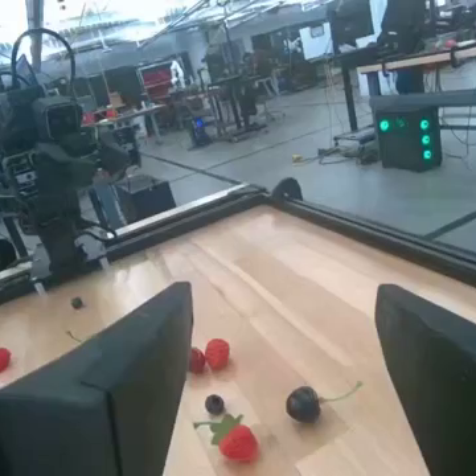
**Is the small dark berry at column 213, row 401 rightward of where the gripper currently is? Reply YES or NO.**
NO

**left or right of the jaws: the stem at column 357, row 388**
Right

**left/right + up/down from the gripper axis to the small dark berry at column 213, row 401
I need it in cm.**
Left by 4.1 cm and down by 18.7 cm

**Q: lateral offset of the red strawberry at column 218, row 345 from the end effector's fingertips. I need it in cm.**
Left by 4.1 cm

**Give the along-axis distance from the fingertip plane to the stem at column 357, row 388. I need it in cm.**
17.3 cm

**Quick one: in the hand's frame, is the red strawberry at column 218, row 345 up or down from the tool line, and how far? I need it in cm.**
Down by 17.6 cm

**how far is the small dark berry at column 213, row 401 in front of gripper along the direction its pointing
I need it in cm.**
18.1 cm

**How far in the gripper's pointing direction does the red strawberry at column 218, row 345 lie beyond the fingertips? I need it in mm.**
242 mm

